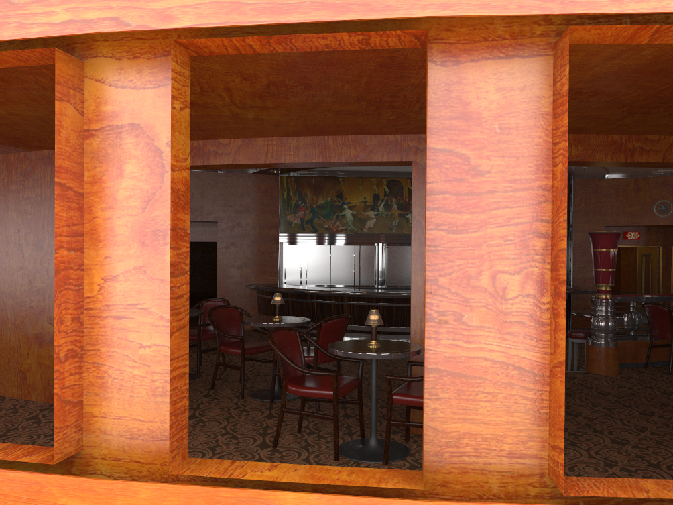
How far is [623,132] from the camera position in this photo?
4.33 meters

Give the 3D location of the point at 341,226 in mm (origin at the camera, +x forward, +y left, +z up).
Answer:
(13916, -118, 611)

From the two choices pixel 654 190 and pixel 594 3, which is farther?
pixel 654 190

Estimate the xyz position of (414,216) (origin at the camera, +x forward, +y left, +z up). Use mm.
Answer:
(4466, -587, 267)

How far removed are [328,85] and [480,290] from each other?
166 cm

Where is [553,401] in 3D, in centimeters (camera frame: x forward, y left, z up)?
(193, -71, -49)

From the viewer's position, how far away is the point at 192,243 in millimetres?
26038

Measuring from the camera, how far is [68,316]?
212 centimetres

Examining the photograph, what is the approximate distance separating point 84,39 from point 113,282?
0.90 metres

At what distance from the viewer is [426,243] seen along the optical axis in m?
2.01

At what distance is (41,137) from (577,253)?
1219 cm

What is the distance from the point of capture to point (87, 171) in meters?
2.20

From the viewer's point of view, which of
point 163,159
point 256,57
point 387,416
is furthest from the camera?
point 387,416

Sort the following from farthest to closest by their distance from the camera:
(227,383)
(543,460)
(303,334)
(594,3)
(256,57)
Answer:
(227,383) → (303,334) → (256,57) → (543,460) → (594,3)

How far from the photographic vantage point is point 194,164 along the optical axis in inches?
189

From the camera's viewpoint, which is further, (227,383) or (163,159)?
(227,383)

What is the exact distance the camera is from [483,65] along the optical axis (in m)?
2.00

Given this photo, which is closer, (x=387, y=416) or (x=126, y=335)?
(x=126, y=335)

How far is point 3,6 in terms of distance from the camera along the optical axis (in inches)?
80.1

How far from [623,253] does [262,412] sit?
14443 mm

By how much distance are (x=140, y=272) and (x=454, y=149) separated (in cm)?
120

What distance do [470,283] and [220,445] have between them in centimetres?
279

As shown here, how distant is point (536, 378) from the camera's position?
1.98 m
